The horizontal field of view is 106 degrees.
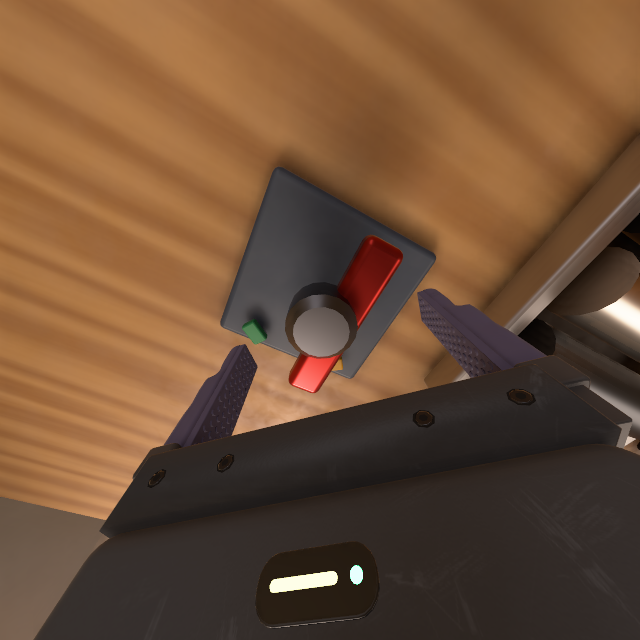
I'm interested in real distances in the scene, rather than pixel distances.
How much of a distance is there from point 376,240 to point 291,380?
0.121 m

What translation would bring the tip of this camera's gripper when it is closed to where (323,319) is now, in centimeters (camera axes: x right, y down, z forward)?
(-0.5, -0.8, -0.5)

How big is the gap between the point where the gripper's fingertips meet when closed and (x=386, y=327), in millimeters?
95

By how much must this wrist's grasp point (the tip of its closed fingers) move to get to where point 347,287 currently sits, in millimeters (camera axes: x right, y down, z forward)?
(11, -29, 3)

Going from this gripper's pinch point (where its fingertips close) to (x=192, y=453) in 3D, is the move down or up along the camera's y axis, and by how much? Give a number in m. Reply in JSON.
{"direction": "down", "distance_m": 0.030}

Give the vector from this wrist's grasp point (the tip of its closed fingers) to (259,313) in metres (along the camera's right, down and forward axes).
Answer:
(-0.064, -0.014, 0.070)

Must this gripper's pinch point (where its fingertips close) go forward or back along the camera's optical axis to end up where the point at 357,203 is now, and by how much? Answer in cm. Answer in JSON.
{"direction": "forward", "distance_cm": 4.2}

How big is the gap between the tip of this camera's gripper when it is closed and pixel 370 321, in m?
0.084

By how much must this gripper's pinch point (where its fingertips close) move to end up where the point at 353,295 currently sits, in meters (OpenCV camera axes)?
(0.015, -0.024, 0.005)

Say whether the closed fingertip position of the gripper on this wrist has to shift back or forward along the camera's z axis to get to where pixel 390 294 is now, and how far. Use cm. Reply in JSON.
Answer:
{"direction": "forward", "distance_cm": 6.1}

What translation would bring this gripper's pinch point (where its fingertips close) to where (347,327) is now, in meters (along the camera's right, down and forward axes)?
(0.010, -0.003, -0.003)

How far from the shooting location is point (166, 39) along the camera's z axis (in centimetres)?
15.3

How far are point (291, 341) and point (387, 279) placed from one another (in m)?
0.074

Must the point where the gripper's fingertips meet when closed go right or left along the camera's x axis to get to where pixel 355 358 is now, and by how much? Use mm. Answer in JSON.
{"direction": "right", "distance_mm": 29}

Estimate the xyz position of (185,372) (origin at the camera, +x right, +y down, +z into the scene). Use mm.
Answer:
(-152, 59, 270)

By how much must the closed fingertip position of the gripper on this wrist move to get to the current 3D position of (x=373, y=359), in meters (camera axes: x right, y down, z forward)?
(0.052, 0.036, 0.109)

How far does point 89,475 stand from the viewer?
356mm

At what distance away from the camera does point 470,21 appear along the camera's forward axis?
14.9 centimetres

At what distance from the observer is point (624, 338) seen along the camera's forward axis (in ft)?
0.627

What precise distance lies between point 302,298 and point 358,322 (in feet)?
0.145
